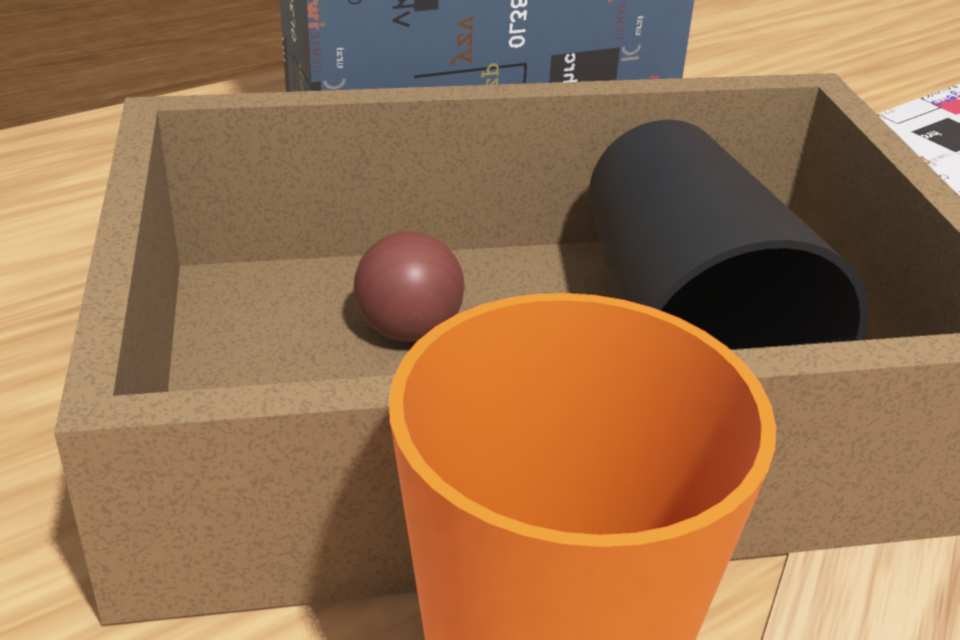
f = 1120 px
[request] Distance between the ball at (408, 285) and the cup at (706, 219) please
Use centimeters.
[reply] 11.1 centimeters
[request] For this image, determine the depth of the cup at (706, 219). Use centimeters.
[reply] 37.2 centimeters
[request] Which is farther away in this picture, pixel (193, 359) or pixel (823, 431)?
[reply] pixel (193, 359)
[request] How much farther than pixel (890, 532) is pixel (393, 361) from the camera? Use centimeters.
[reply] 6.6 centimeters
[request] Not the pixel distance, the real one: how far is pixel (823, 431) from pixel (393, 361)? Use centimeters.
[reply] 16.8 centimeters
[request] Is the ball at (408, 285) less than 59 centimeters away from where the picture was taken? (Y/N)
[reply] Y
